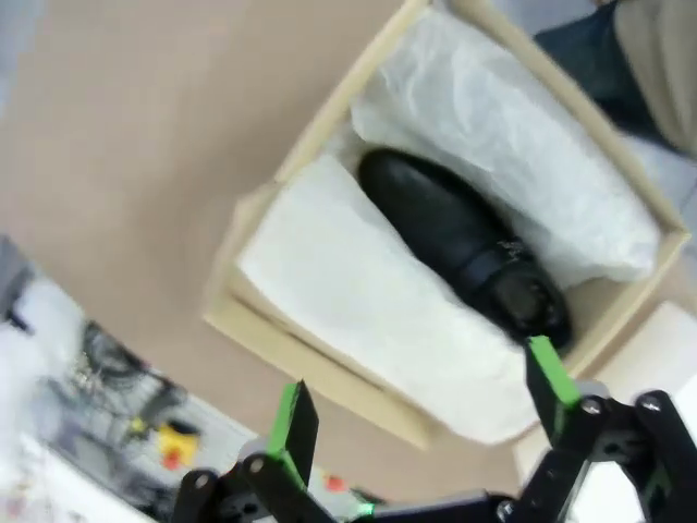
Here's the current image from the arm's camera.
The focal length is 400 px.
### camera distance: the point at (475, 301) less than the point at (369, 361)? (yes/no)
Yes

### How far would I have to move to get from the point at (243, 83) to the point at (32, 449) in a straight line?
Roughly 99.5 cm

### what is distance of the point at (349, 432) to the camera
Roughly 54.3 cm

